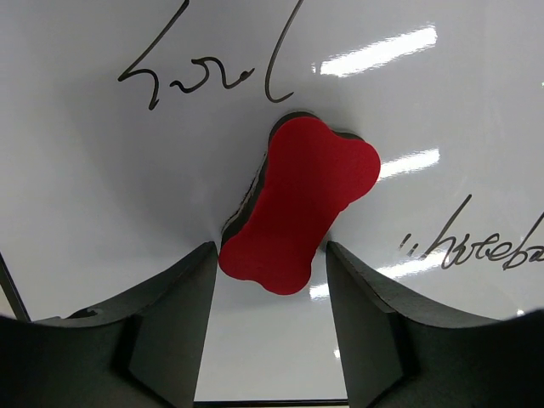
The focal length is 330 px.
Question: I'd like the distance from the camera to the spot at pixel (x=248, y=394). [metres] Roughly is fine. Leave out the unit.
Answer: 0.21

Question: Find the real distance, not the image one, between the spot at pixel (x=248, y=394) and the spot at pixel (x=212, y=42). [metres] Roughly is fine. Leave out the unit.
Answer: 0.20

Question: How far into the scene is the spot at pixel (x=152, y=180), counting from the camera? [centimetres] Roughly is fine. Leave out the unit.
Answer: 14

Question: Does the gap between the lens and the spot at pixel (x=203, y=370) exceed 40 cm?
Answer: No

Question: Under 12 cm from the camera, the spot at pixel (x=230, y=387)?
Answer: No

